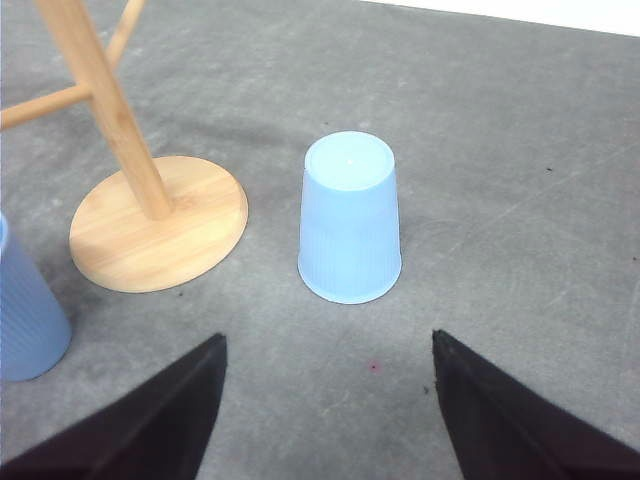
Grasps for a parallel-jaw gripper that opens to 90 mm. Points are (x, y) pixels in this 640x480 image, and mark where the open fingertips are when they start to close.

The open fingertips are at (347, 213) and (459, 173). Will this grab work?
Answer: No

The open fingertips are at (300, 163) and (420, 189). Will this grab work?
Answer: Yes

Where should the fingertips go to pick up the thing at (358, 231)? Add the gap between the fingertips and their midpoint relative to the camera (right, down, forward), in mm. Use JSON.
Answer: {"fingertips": [[285, 203], [411, 202]], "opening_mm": 84, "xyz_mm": [13, -24, 301]}

